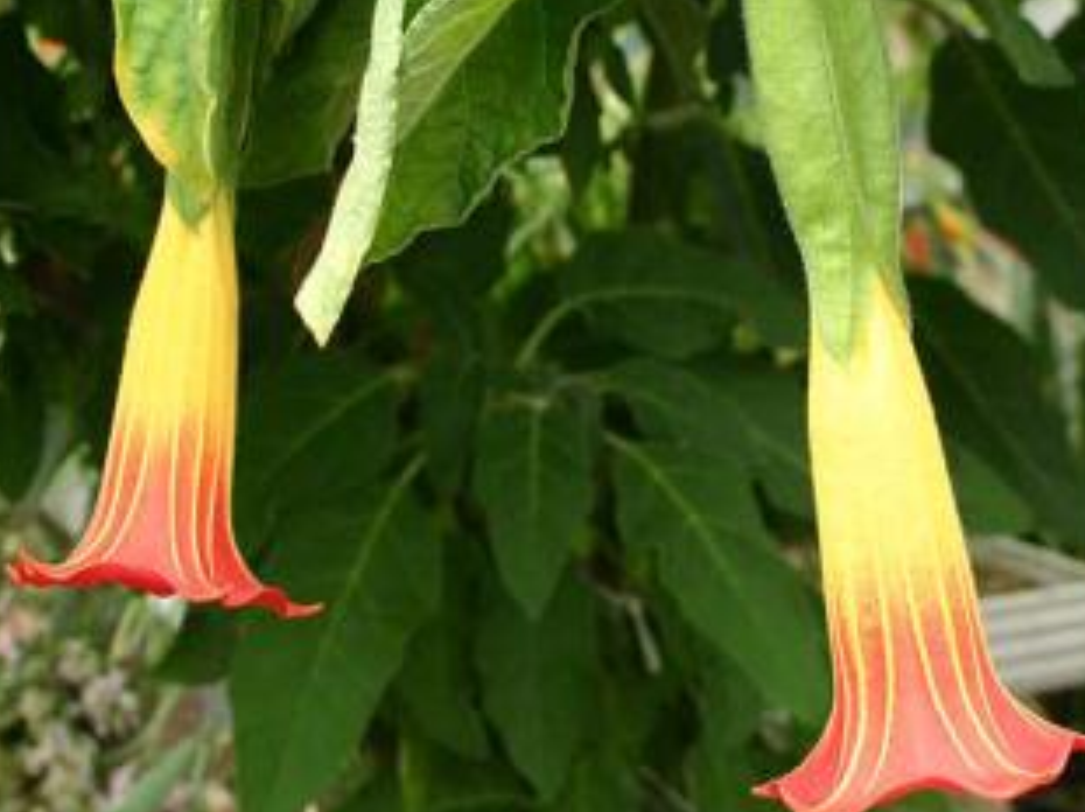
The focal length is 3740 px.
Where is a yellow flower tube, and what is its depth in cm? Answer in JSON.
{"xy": [173, 435], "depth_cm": 89.9}
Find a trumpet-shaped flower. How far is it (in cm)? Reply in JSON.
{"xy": [904, 600], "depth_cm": 83.0}
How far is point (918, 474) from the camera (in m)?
0.839
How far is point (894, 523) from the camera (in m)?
0.833
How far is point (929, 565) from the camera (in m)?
0.830
